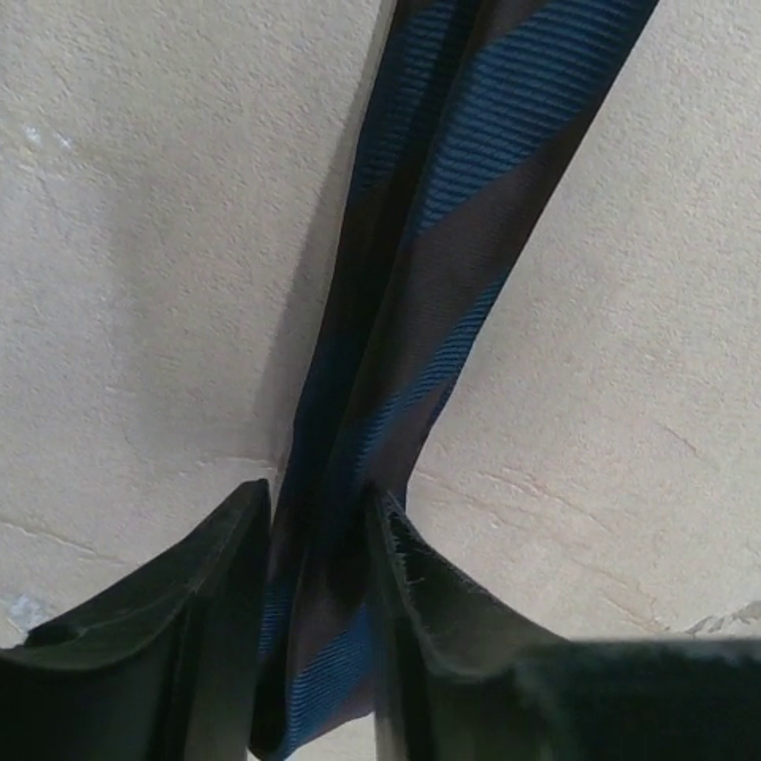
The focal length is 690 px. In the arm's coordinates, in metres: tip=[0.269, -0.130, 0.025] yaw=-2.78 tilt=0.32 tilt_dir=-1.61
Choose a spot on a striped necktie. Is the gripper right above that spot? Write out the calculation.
Striped necktie: at (497, 70)
Spot straight below the gripper: (316, 496)
Offset right in the image ≈ 0.031 m
Offset up in the image ≈ 0.083 m
Image right, in the arm's axes = (cos(yaw), sin(yaw)) = (cos(-2.78), sin(-2.78)) = (-0.935, -0.354)
Image up, in the arm's axes = (-sin(yaw), cos(yaw)) = (0.354, -0.935)
Move = offset right × image right + offset up × image up = 0.031 × (-0.935, -0.354) + 0.083 × (0.354, -0.935) = (0.000, -0.089) m
New position = tip + move = (0.269, -0.130) + (0.000, -0.089) = (0.269, -0.219) m
Length of the move = √(0.000² + (-0.089)²) = 0.089 m
Lined up (within 0.02 m)? 0.089 ≥ 0.02, so no
